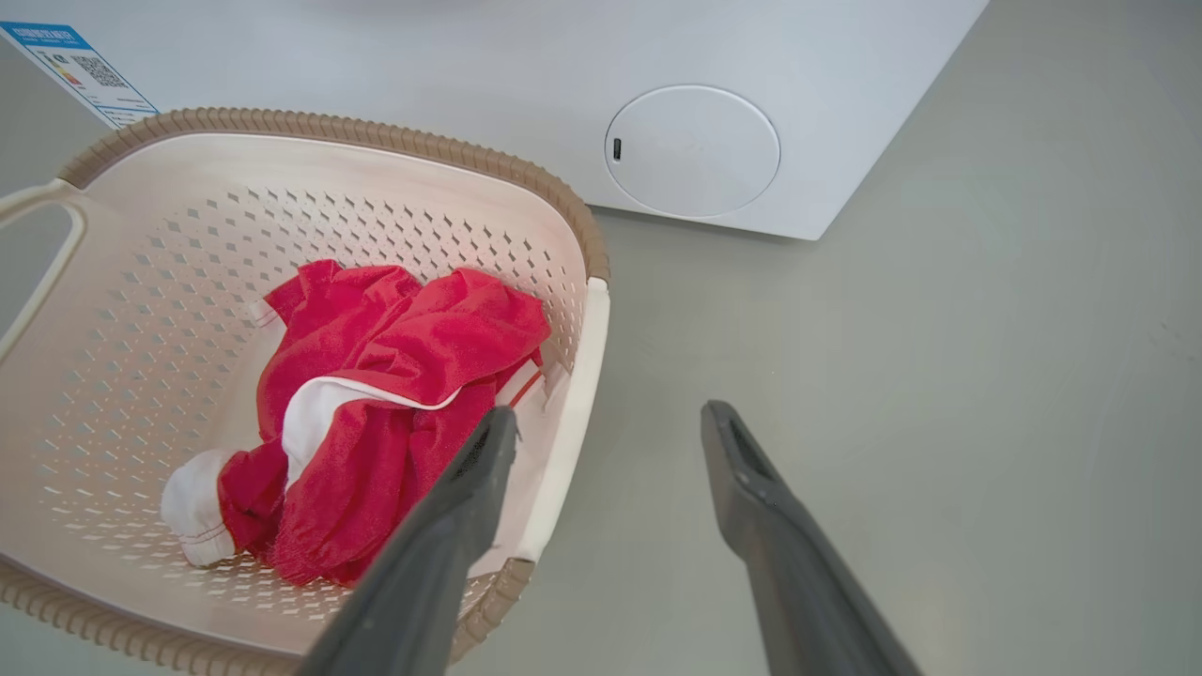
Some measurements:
Operator: Grasp planning: width of the round cover in inches? Digits only.
Robot: 4
Operator: the depth at the basket in inches? Digits only.
Robot: 9
